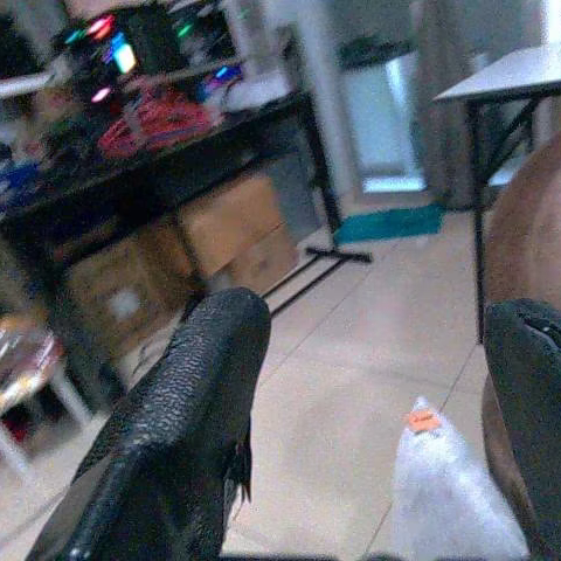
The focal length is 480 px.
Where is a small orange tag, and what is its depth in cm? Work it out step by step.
Location: (421, 421)
Edge pixels: (407, 424), (436, 417)
Apparent size = √((436 - 407)² + (424 - 417)²) = 30 px
Physical size ≈ 4.5 cm
Depth = focal length × physical size / apparent size = 480 × 4.5 / 30 = 72.0 cm
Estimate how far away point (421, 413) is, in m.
0.71
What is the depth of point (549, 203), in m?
0.70
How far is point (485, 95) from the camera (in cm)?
99.3
